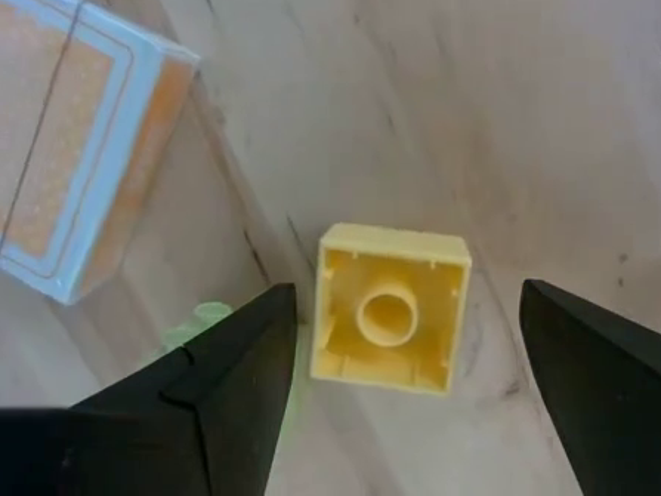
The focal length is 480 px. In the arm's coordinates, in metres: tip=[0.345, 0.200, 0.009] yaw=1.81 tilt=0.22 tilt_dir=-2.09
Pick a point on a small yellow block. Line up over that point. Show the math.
Small yellow block: pixel (391, 311)
Going straight down, the gripper lands at: (419, 308)
Gap right in the image ~ -0.006 m
Gap up in the image ~ 0.001 m
Image right, in the arm's axes = (cos(yaw), sin(yaw)) = (cos(1.81), sin(1.81)) = (-0.237, 0.972)
Image up, in the arm's axes = (-sin(yaw), cos(yaw)) = (-0.972, -0.237)
Move = gap right * image right + gap up * image up = -0.006 * (-0.237, 0.972) + 0.001 * (-0.972, -0.237) = (0.000, -0.006) m
Target = tip + move = (0.345, 0.200) + (0.000, -0.006) = (0.345, 0.194) m
Distance to move = sqrt(0.000**2 + (-0.006)**2) = 0.006 m
Lined up before the move (within 0.02 m)? 0.006 < 0.02, so yes
